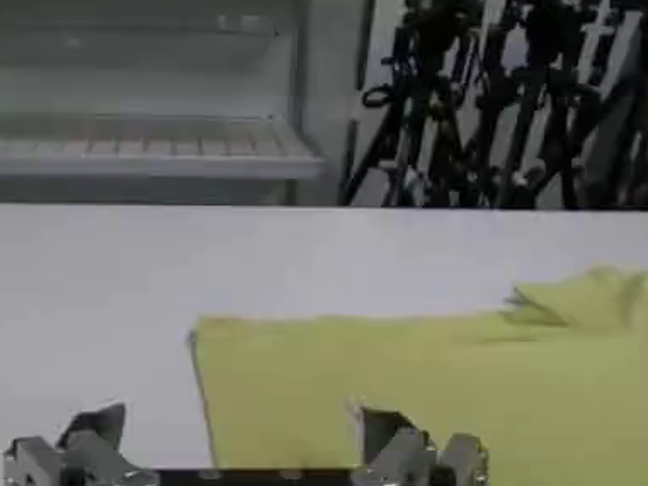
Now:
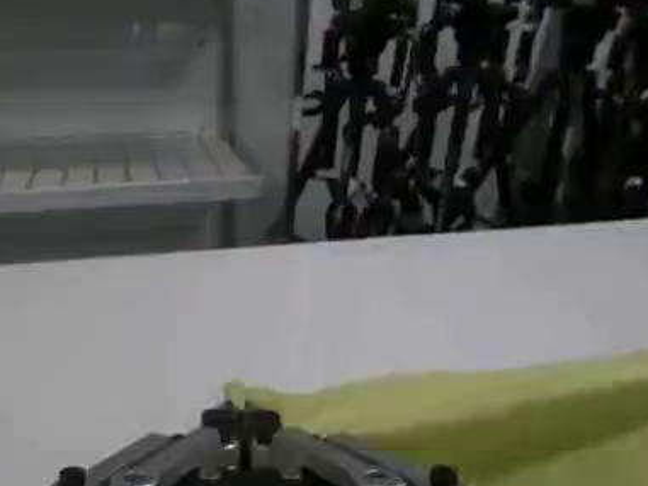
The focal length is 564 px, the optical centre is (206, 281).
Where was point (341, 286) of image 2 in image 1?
[366, 240]
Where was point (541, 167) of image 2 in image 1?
[609, 170]
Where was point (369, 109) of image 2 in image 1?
[434, 104]
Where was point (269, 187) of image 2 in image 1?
[327, 170]
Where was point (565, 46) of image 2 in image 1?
[642, 50]
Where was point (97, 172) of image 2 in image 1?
[174, 146]
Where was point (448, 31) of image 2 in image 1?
[518, 31]
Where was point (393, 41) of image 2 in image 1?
[458, 39]
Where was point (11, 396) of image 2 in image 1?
[96, 286]
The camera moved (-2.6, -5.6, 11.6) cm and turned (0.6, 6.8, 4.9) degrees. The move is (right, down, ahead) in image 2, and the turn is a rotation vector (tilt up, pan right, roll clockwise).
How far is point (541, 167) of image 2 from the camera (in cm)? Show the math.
Same point in image 1: (609, 170)
Lens distortion: small
Without the rotation = (609, 170) rotated by (-0.6, -6.8, -4.9) degrees = (505, 155)
Parallax in x = 505 − 541 = -36 px
Pixels from centre = 505 − 206 = 299 px
Depth = (focal length × move right − pixels from centre × move ahead) ÷ parallax = (564 × (-2.6) − 299 × 11.6) ÷ (-36) = (-1466.4 − 3468.4) ÷ (-36) = -4934.8 ÷ (-36) = 137.1 cm
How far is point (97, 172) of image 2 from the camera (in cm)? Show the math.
Same point in image 1: (174, 146)
Lens distortion: small
Without the rotation = (174, 146) rotated by (-0.6, -6.8, -4.9) degrees = (95, 156)
Parallax in y = 156 − 172 = -16 px
Pixels from centre = 156 − 281 = -125 px
Depth = (focal length × move down − pixels from centre × move ahead) ÷ parallax = (564 × (-5.6) − (-125) × 11.6) ÷ (-16) = (-3158.4 − (-1450)) ÷ (-16) = -1708.4 ÷ (-16) = 106.8 cm
